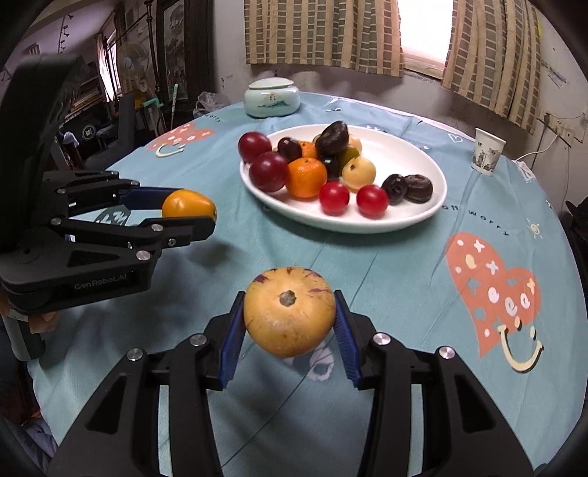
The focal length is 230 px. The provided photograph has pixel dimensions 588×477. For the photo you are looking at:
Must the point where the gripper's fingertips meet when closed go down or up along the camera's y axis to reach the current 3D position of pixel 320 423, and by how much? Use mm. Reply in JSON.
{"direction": "down", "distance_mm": 78}

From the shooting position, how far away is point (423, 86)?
0.717 metres

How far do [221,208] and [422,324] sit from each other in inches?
9.00

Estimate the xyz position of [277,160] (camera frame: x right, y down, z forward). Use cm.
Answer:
(-1.3, -7.3, 19.9)

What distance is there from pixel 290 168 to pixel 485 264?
0.775ft

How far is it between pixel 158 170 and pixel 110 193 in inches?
8.85

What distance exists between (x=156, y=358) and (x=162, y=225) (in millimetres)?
80

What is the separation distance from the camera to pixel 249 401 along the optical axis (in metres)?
0.116

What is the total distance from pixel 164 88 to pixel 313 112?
5.540 feet

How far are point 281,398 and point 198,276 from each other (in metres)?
0.120

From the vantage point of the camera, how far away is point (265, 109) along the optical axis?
0.442 metres

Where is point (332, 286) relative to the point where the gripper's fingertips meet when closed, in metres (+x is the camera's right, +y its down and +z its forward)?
(0.031, 0.000, 0.044)

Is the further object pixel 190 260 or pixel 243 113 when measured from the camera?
pixel 243 113

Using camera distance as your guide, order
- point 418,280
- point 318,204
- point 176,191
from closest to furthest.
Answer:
point 176,191 → point 418,280 → point 318,204

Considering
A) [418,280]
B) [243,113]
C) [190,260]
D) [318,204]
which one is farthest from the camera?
[243,113]

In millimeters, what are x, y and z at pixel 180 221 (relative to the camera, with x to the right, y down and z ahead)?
(-70, -12, 130)

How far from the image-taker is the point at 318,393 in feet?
0.394

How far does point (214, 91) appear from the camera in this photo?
4.447ft

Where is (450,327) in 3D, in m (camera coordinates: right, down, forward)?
(0.129, 0.071, 0.140)

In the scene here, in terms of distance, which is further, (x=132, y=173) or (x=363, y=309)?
(x=132, y=173)

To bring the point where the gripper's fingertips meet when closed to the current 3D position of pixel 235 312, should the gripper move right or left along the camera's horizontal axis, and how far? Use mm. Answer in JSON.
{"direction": "left", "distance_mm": 27}

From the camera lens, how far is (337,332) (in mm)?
99

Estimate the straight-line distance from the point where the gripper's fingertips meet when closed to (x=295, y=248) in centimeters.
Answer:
7.6

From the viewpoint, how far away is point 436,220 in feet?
0.729

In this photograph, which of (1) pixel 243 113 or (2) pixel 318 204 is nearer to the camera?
(2) pixel 318 204

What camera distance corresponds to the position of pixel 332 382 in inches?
4.92

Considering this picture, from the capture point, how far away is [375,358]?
70 millimetres
